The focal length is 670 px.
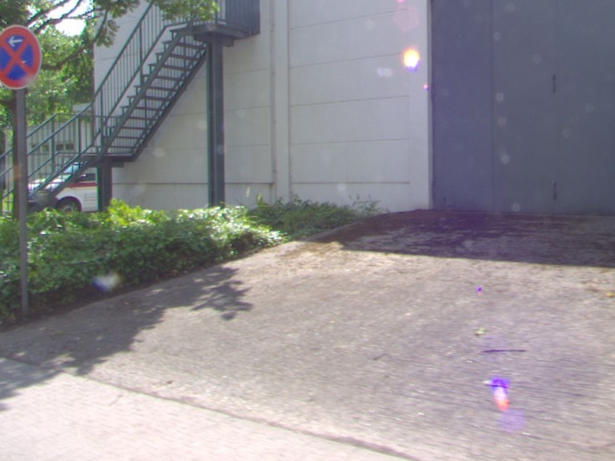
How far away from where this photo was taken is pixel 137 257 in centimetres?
819

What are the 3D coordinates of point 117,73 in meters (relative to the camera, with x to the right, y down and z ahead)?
(-4.60, -3.76, 17.79)

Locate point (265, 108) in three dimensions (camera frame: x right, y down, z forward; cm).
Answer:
(-83, -241, 1424)

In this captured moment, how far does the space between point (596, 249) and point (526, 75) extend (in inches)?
159

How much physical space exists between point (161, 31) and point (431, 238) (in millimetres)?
10109

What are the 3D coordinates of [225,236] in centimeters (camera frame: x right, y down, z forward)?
(-101, 7, 908)

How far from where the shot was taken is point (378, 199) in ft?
41.4

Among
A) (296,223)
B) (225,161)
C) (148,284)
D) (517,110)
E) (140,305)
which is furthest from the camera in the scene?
(225,161)

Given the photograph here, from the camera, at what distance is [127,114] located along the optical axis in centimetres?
1750

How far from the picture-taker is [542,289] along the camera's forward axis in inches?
235

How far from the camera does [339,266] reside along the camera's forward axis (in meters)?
7.96

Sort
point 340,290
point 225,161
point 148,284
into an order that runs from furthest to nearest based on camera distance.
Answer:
point 225,161, point 148,284, point 340,290

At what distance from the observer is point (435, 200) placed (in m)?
11.7

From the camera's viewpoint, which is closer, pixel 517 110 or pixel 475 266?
pixel 475 266

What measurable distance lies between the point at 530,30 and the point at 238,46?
21.9ft

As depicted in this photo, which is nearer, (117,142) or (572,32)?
(572,32)

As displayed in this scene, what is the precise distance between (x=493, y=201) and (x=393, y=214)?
1.69 m

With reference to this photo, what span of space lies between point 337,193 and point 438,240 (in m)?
4.79

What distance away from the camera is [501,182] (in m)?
10.8

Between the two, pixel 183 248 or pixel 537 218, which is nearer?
pixel 183 248

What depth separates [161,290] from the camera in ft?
25.9

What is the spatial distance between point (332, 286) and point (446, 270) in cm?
122

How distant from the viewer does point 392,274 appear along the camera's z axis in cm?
725
